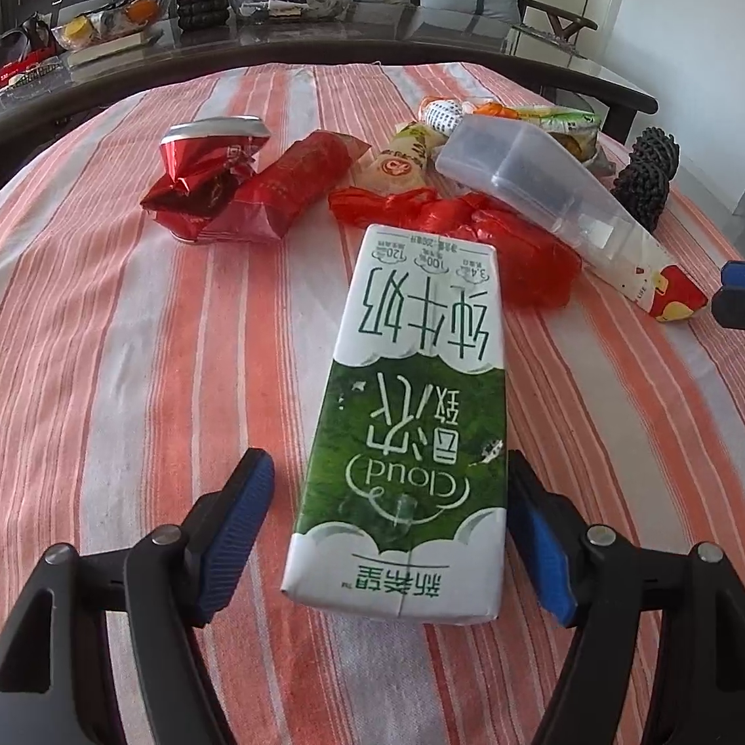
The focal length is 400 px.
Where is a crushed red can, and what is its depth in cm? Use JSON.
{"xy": [209, 157], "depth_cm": 15.6}
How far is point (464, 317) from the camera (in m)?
0.116
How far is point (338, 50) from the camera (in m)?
0.412
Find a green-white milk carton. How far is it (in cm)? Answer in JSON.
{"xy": [402, 512], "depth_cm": 8.2}
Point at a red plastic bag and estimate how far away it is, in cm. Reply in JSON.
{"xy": [540, 267], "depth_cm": 16.2}
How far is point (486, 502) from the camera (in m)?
0.084
